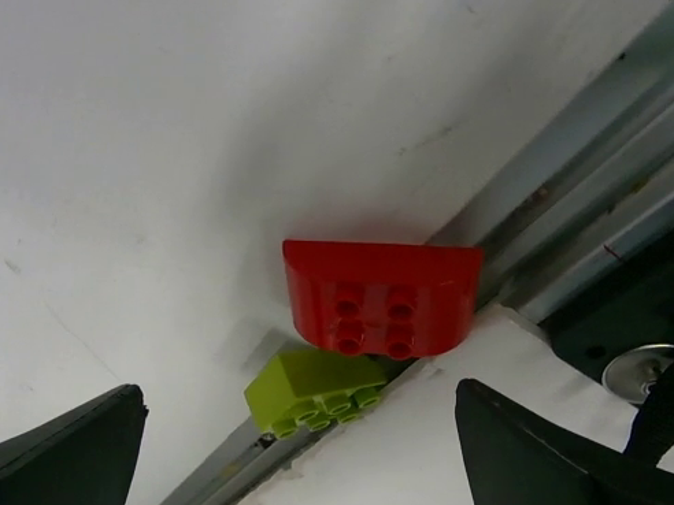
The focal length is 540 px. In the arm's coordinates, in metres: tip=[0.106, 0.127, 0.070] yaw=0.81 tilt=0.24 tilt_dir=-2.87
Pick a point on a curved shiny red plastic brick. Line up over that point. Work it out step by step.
Curved shiny red plastic brick: pixel (365, 297)
Where the gripper would land: (321, 317)
Gap right in the image ≈ 0.013 m
Gap up in the image ≈ 0.008 m
Image right, in the arm's axes = (cos(yaw), sin(yaw)) = (cos(0.81), sin(0.81)) = (0.689, 0.724)
Image up, in the arm's axes = (-sin(yaw), cos(yaw)) = (-0.724, 0.689)
Move = gap right × image right + gap up × image up = 0.013 × (0.689, 0.724) + 0.008 × (-0.724, 0.689) = (0.003, 0.015) m
Target = tip + move = (0.106, 0.127) + (0.003, 0.015) = (0.109, 0.142) m
Distance to move = √(0.003² + 0.015²) = 0.015 m
Lined up to begin with (within 0.02 m)? 0.015 < 0.02, so yes
